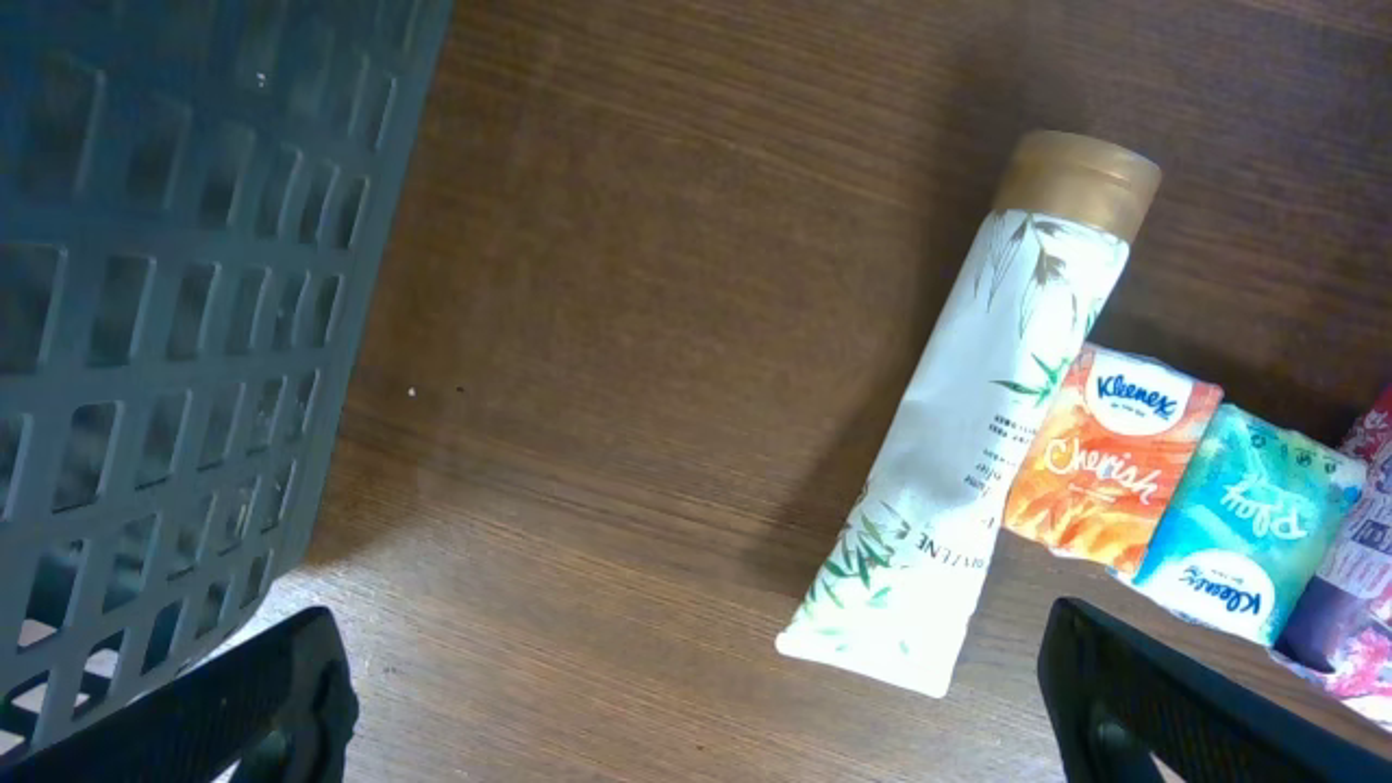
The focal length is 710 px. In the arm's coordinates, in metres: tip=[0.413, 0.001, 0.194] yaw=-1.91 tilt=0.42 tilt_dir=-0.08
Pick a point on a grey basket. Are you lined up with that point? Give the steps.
Grey basket: pixel (209, 118)
Going straight down, the gripper lands at: (747, 450)
Error right in the picture ~ -0.129 m
Error up in the picture ~ 0.095 m
Picture right, in the arm's axes = (cos(yaw), sin(yaw)) = (cos(-1.91), sin(-1.91)) = (-0.333, -0.943)
Picture up, in the arm's axes = (-sin(yaw), cos(yaw)) = (0.943, -0.333)
Move = error right * picture right + error up * picture up = -0.129 * (-0.333, -0.943) + 0.095 * (0.943, -0.333) = (0.133, 0.090) m
Goal = tip + move = (0.413, 0.001) + (0.133, 0.090) = (0.546, 0.091) m
Length of the move = sqrt(0.133**2 + 0.090**2) = 0.161 m
Lined up (within 0.02 m)? 0.161 >= 0.02, so no
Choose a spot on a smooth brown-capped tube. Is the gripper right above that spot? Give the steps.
Smooth brown-capped tube: pixel (1079, 177)
Going straight down, the gripper lands at: (747, 450)
Error right in the picture ~ 0.109 m
Error up in the picture ~ 0.099 m
Picture right, in the arm's axes = (cos(yaw), sin(yaw)) = (cos(-1.91), sin(-1.91)) = (-0.333, -0.943)
Picture up, in the arm's axes = (-sin(yaw), cos(yaw)) = (0.943, -0.333)
Move = error right * picture right + error up * picture up = 0.109 * (-0.333, -0.943) + 0.099 * (0.943, -0.333) = (0.057, -0.136) m
Goal = tip + move = (0.413, 0.001) + (0.057, -0.136) = (0.470, -0.135) m
Length of the move = sqrt(0.057**2 + (-0.136)**2) = 0.147 m
Lined up (within 0.02 m)? 0.147 >= 0.02, so no
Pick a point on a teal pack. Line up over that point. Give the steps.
Teal pack: pixel (1269, 490)
Going straight down, the gripper lands at: (747, 450)
Error right in the picture ~ 0.184 m
Error up in the picture ~ -0.005 m
Picture right, in the arm's axes = (cos(yaw), sin(yaw)) = (cos(-1.91), sin(-1.91)) = (-0.333, -0.943)
Picture up, in the arm's axes = (-sin(yaw), cos(yaw)) = (0.943, -0.333)
Move = error right * picture right + error up * picture up = 0.184 * (-0.333, -0.943) + (-0.005) * (0.943, -0.333) = (-0.066, -0.172) m
Goal = tip + move = (0.413, 0.001) + (-0.066, -0.172) = (0.347, -0.171) m
Length of the move = sqrt((-0.066)**2 + (-0.172)**2) = 0.184 m
Lined up already (within 0.02 m)? 0.184 >= 0.02, so no
